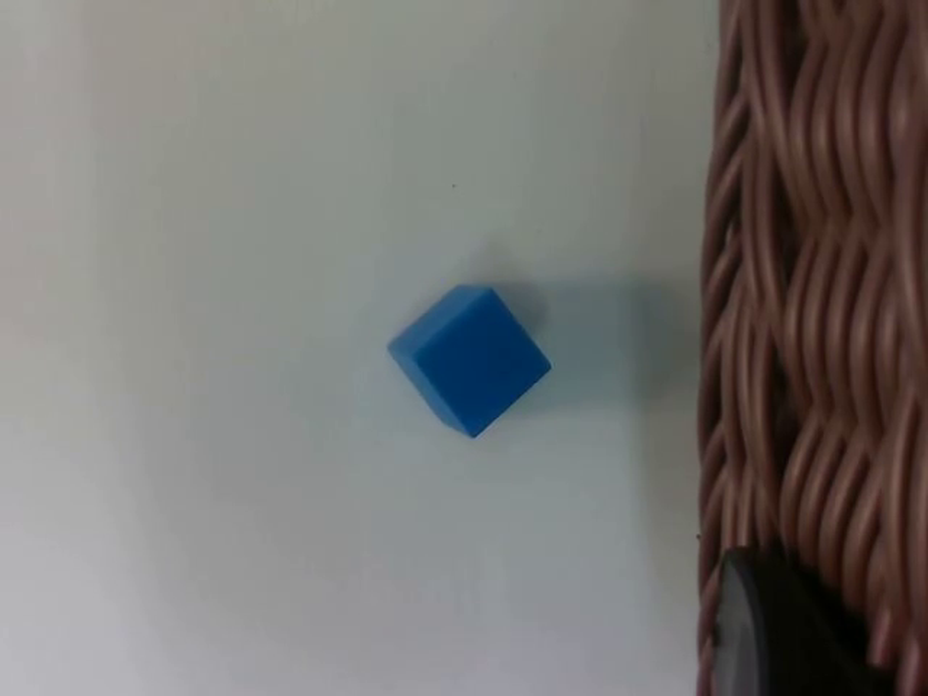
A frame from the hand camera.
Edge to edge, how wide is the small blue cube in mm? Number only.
35

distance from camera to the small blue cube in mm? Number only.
244

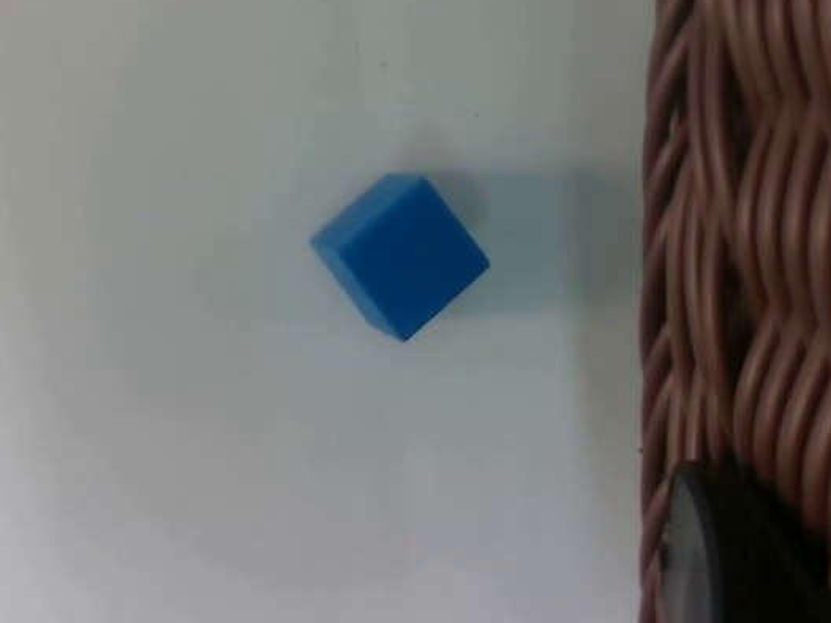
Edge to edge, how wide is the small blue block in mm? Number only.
35

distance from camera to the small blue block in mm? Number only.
242

